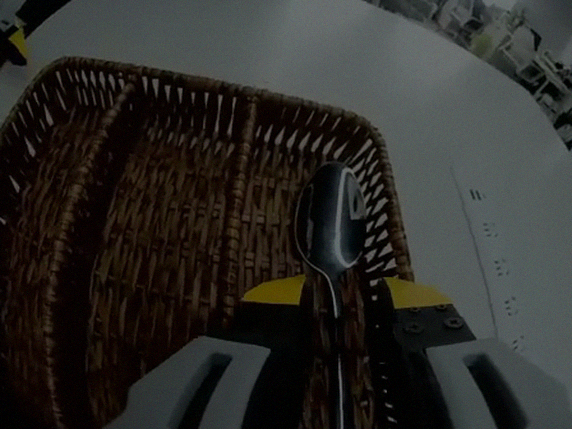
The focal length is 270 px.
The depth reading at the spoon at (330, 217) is 14.6 cm.
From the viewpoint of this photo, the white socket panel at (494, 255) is 19.5 cm away.
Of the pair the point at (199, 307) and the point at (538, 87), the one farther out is the point at (538, 87).
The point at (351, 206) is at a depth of 14.8 cm.
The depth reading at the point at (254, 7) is 29.6 cm.
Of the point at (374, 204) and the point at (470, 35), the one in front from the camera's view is the point at (374, 204).
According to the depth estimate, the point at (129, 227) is 14.3 cm from the camera.
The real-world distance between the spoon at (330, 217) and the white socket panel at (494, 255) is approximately 17.7 cm.
